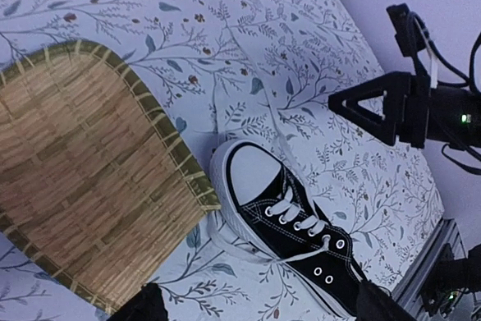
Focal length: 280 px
Q: Align with the yellow woven tray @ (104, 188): left or right?
A: left
Q: how much do we shift the wrist sideways to center the fingers on the shoe @ (268, 208)
Report lengths in cm. Digits only. Use signs: + is left.
A: -0.7
Q: Along the approach direction, how far must the gripper still advance to reach the yellow woven tray? Report lengths in cm. Digits only.
A: 10.7
Q: Quick one: depth of the shoe @ (268, 208)? Report lengths in cm. Digits only.
A: 24.9
